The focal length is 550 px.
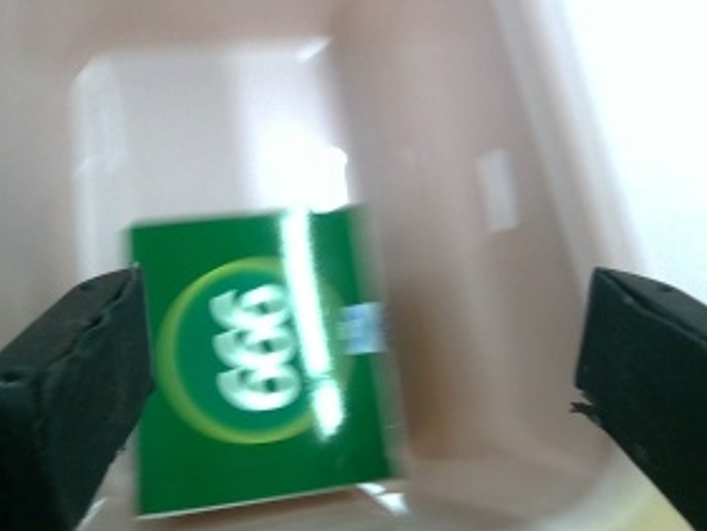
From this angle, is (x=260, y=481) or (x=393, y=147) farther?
(x=393, y=147)

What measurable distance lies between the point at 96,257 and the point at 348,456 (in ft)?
0.460

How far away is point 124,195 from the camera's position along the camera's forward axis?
0.815 feet

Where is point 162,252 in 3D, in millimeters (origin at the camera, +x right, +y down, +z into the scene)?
(-72, -5, 201)

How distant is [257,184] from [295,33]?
85mm

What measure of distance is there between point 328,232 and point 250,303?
41mm

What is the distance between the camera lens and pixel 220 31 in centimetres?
26.8

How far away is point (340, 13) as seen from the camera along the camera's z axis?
27.3cm

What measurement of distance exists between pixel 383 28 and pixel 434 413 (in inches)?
6.92

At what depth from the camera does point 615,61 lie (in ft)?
1.037

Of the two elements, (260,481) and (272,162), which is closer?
(260,481)

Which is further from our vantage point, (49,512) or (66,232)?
(66,232)

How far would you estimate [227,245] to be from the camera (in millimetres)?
207

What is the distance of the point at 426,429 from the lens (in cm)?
24.0

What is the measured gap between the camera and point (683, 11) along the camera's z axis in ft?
1.094

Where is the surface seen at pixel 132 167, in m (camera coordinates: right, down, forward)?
(-0.105, -0.047, 0.253)

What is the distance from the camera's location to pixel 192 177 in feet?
0.843

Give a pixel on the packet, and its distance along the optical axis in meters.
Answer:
(267,368), 0.200 meters
